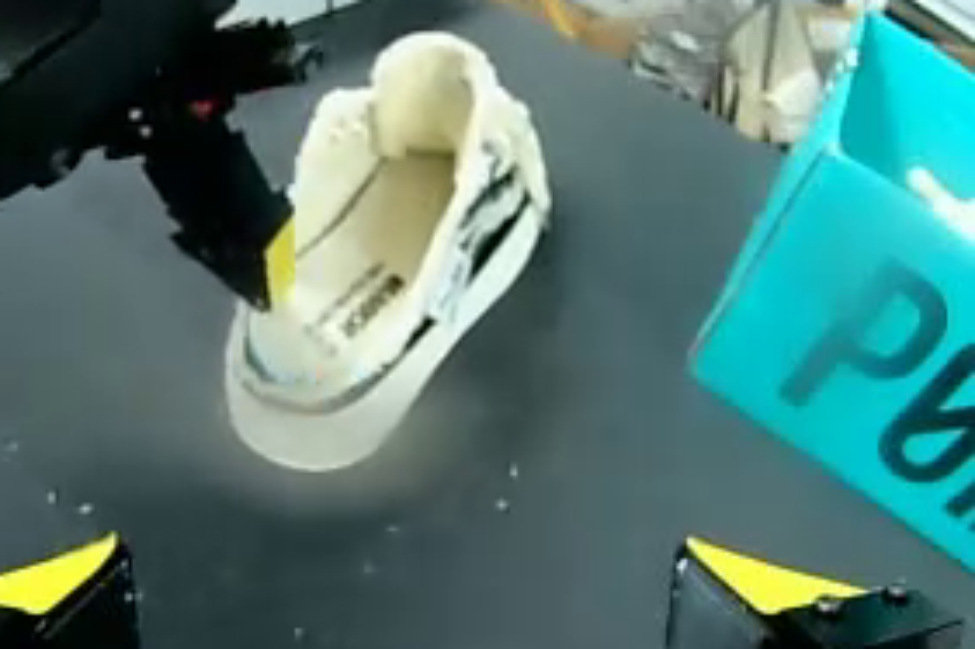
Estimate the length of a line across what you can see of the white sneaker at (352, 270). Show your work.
Physical size: about 18.5 cm
Edge pixels: (232, 421), (501, 85)
Size in pixels = sqrt((501 - 232)^2 + (421 - 85)^2) = 430 px
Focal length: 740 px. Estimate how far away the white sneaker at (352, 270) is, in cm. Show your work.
Distance from the camera = focal length * physical size / size in pixels = 740 * 18.5 / 430 = 31.8 cm
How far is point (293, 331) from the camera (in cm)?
30.0
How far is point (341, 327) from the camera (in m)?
0.312
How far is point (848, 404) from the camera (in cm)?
31.6
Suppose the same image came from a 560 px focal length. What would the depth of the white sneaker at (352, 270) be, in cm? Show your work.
Distance from the camera = focal length * physical size / size in pixels = 560 * 18.5 / 430 = 24.1 cm
